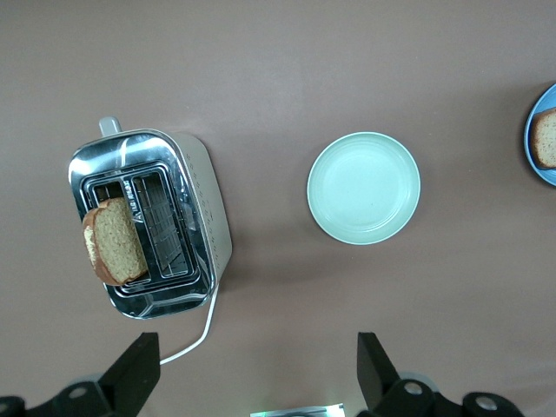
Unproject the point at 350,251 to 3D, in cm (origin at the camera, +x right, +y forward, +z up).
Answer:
(13.1, 63.3, -7.4)

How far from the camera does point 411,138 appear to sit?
1.947 ft

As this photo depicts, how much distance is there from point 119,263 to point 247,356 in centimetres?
36.8

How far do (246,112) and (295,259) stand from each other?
0.281 metres

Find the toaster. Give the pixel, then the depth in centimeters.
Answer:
(205, 202), 47.7 centimeters

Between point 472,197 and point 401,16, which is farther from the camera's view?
point 472,197

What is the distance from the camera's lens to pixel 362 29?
0.558 m

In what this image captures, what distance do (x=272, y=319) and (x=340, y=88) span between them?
447mm

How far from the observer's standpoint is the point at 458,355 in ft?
2.221

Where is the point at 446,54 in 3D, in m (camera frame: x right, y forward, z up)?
(0.282, 0.566, 0.268)

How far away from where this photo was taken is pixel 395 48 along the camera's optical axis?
56.4cm

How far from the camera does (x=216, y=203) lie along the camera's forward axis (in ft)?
1.793

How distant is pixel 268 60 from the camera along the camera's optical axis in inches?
22.33

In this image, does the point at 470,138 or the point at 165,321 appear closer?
the point at 470,138

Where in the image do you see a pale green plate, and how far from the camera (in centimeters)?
[363,187], 60.5 centimeters

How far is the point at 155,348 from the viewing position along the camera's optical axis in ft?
0.479

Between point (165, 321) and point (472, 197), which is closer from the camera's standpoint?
point (472, 197)

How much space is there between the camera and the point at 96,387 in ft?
0.354

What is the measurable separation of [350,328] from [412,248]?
0.653 ft
